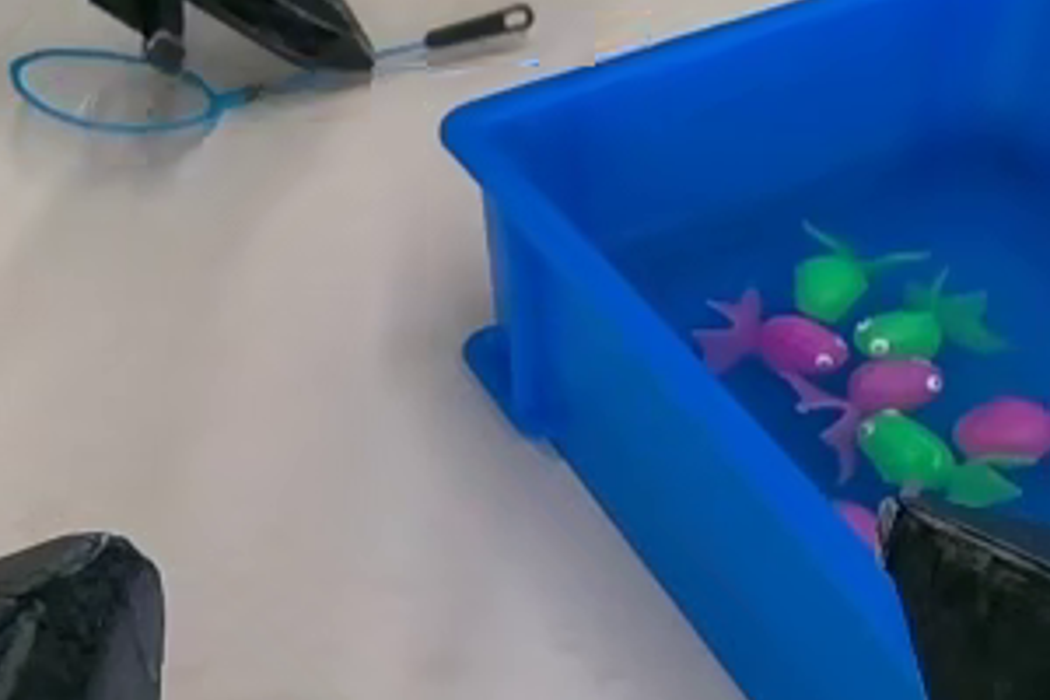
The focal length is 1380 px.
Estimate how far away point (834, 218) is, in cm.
39.1
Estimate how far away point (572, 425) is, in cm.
34.2
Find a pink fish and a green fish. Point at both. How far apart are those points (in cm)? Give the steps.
Pink fish: pixel (789, 344), depth ≈ 35.3 cm
Green fish: pixel (911, 460), depth ≈ 32.3 cm
Gap across the image ≈ 3.6 cm
Depth gap = 35.3 − 32.3 = 3.0 cm
Distance = √(gap across the image² + depth gap²) = √(3.6² + 3.0²) = 4.7 cm
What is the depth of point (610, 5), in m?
0.52
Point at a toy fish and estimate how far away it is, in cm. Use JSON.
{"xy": [1006, 432], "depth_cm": 32.5}
